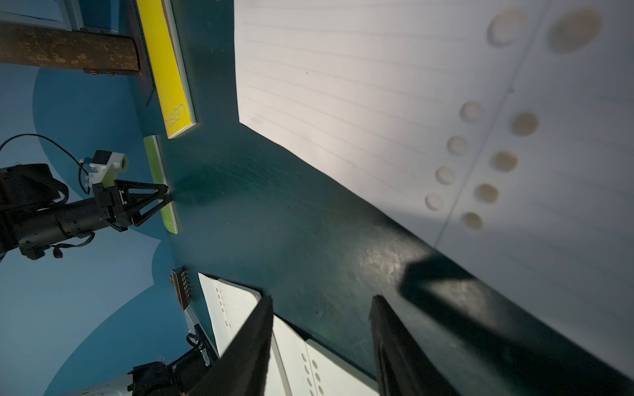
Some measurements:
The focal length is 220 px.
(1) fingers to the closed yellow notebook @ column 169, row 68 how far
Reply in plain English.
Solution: The separation between the fingertips and the closed yellow notebook @ column 169, row 68 measures 31cm.
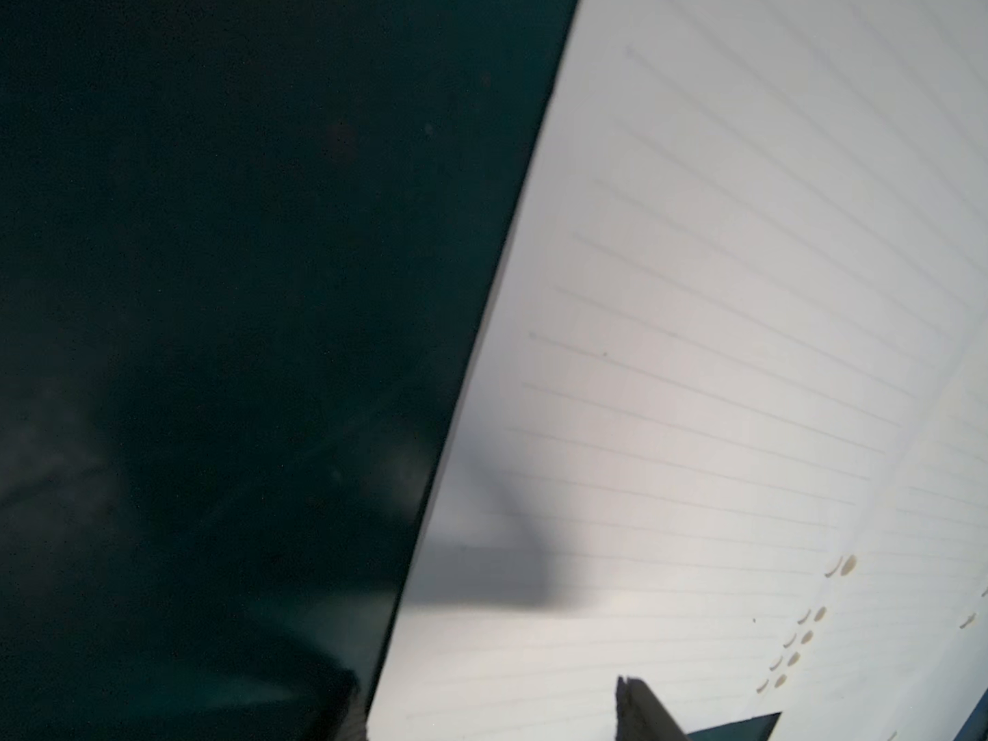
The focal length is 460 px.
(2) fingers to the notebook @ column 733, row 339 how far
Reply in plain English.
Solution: The separation between the fingertips and the notebook @ column 733, row 339 measures 8cm.
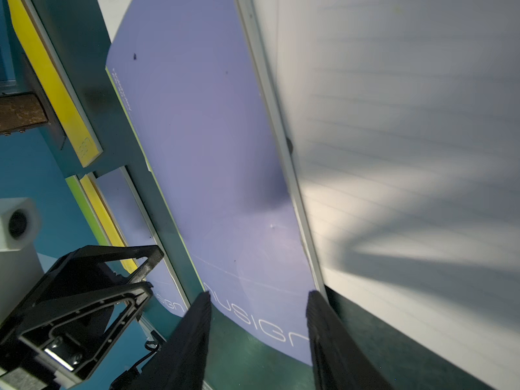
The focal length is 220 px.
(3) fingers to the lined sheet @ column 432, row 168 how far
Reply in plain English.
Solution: The separation between the fingertips and the lined sheet @ column 432, row 168 measures 8cm.
